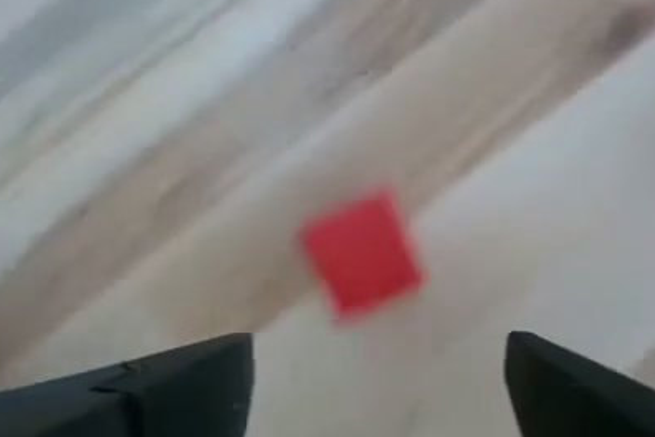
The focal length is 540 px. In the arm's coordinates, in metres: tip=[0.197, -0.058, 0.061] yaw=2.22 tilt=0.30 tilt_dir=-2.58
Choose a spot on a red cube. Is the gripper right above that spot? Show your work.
Red cube: pixel (361, 252)
Spot straight below the gripper: (362, 322)
Offset right in the image ≈ 0.000 m
Offset up in the image ≈ 0.020 m
Image right, in the arm's axes = (cos(yaw), sin(yaw)) = (cos(2.22), sin(2.22)) = (-0.605, 0.797)
Image up, in the arm's axes = (-sin(yaw), cos(yaw)) = (-0.797, -0.605)
Move = offset right · image right + offset up · image up = 0.000 · (-0.605, 0.797) + 0.020 · (-0.797, -0.605) = (-0.016, -0.012) m
Goal = tip + move = (0.197, -0.058) + (-0.016, -0.012) = (0.181, -0.070) m
Length of the move = √((-0.016)² + (-0.012)²) = 0.02000 m
Lined up (within 0.02 m)? 0.02000 ≥ 0.02, so no
